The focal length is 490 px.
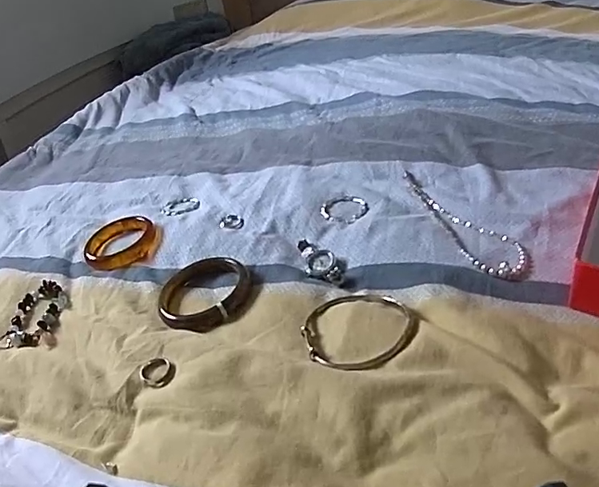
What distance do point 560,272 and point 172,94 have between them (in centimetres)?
95.7

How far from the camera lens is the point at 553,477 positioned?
0.185 m

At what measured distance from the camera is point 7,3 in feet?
4.509

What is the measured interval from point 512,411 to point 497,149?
34.4 cm

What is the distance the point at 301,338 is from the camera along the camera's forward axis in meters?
0.301

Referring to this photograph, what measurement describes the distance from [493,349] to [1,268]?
0.496 meters

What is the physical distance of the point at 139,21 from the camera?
79.61 inches

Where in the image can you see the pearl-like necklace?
(481, 241)

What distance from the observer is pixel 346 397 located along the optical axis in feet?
0.816

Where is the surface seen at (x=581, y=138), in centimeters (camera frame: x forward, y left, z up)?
(49.9, -32.2, 13.7)

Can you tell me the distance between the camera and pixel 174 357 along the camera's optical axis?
30.5 cm

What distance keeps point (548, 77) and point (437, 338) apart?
0.686 m

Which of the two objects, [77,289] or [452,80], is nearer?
[77,289]

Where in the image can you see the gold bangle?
[361,332]

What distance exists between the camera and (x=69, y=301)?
0.401 m

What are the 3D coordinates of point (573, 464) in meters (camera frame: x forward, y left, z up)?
(0.187, -0.129, -0.098)

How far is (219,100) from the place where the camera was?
0.893 metres

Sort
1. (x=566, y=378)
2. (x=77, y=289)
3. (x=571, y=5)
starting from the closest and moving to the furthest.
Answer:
(x=566, y=378), (x=77, y=289), (x=571, y=5)

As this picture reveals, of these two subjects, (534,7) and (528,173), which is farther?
(534,7)
